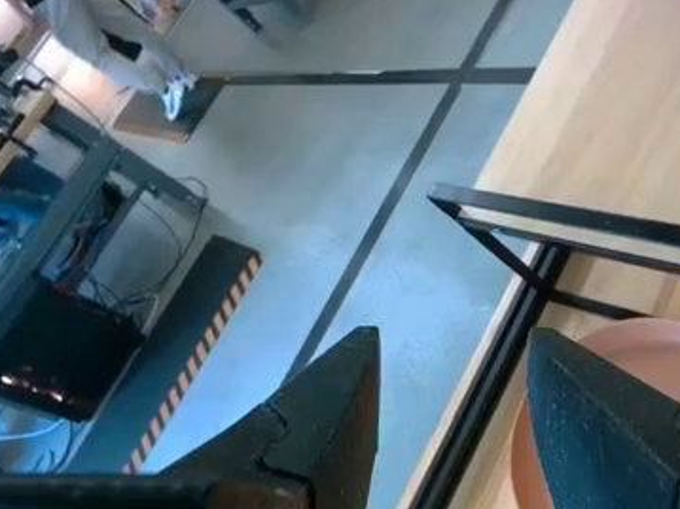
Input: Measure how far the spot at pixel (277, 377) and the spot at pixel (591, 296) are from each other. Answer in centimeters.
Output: Straight line: 172 cm.
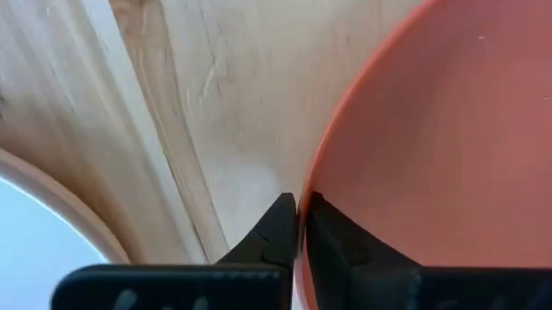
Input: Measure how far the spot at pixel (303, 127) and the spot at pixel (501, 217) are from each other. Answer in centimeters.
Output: Straight line: 11 cm.
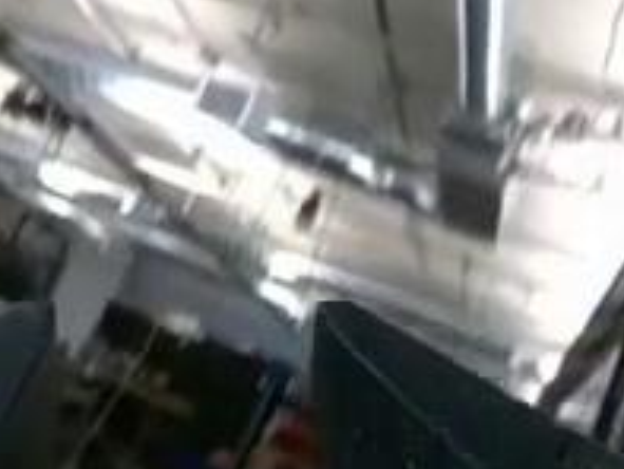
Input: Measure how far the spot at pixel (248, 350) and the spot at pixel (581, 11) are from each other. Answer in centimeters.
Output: Straight line: 241 cm.
